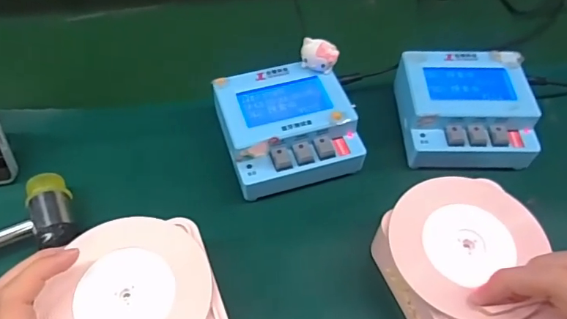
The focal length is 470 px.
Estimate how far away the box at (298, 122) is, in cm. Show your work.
Edges: (225, 142), (355, 106)
Actual size ≈ 11.2 cm
Size in the image = √((355 - 225)² + (142 - 106)²) = 135 px
Depth = focal length · actual size / size in the image = 470 · 11.2 / 135 = 39.0 cm
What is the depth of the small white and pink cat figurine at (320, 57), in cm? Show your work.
Edges: (300, 49), (337, 59)
Actual size ≈ 3.2 cm
Size in the image = √((337 - 300)² + (59 - 49)²) = 38 px
Depth = focal length · actual size / size in the image = 470 · 3.2 / 38 = 39.6 cm
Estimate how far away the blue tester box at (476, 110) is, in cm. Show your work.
Edges: (397, 110), (540, 110)
Actual size ≈ 12.3 cm
Size in the image = 540 - 397 = 143 px
Depth = focal length · actual size / size in the image = 470 · 12.3 / 143 = 40.4 cm
